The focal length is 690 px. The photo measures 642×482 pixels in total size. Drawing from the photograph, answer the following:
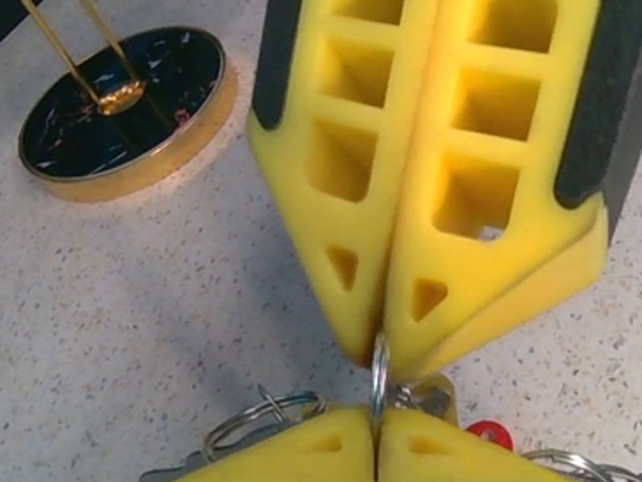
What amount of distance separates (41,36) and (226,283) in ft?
1.26

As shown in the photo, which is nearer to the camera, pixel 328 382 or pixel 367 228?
pixel 367 228

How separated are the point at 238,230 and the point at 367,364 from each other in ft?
0.97

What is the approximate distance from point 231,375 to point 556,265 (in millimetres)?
264

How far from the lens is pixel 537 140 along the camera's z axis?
8.1 centimetres

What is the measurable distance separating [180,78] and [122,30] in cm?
14.8

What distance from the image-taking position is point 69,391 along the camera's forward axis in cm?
36.0

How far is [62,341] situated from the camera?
1.254ft

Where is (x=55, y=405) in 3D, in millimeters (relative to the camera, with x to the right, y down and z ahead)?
(-132, 81, 357)

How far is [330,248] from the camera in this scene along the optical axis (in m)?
0.10

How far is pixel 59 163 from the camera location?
44.9 centimetres

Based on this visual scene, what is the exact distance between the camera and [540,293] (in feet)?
0.29

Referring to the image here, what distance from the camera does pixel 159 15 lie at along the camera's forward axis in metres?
0.57

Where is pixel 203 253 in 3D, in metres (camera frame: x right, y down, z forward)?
(-0.064, 0.006, 0.387)

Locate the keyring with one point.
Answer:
(380,380)

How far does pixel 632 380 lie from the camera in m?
0.26

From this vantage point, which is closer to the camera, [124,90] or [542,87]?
[542,87]

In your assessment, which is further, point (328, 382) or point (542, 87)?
point (328, 382)
